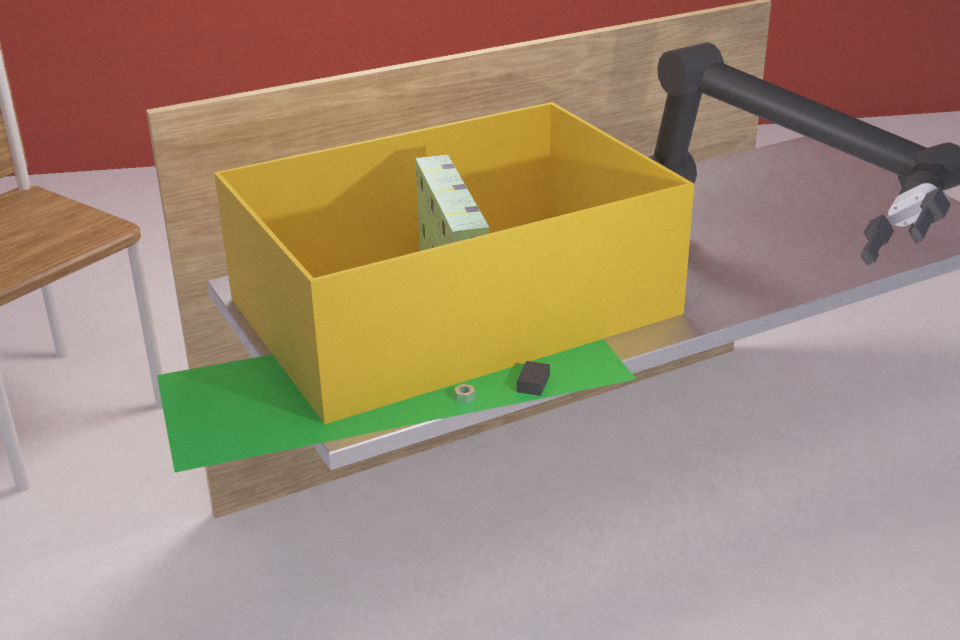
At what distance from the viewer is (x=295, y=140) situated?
2158 mm

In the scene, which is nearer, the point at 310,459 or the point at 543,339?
the point at 543,339

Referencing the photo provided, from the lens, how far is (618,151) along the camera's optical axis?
1.899 metres

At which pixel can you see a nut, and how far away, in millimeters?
(464, 393), 1657 millimeters

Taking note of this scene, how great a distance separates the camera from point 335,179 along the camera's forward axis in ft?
6.279

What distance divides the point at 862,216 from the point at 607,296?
25.62 inches

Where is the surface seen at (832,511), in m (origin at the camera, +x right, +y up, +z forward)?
(0.720, -0.391, 2.442)

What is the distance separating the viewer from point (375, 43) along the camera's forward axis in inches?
155.44

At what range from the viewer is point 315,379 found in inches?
63.23

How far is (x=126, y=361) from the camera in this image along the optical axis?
9.777 feet

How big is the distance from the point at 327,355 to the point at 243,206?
0.286 metres

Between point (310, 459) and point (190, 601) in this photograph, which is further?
point (310, 459)

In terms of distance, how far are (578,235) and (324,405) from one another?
42.8 centimetres

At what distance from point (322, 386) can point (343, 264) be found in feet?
1.443

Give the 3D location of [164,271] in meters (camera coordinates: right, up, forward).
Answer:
(-0.895, 0.138, 3.392)

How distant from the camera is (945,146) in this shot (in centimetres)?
183.0

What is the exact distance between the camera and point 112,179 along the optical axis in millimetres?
3961

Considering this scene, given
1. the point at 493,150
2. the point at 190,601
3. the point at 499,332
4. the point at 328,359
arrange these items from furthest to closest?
1. the point at 190,601
2. the point at 493,150
3. the point at 499,332
4. the point at 328,359
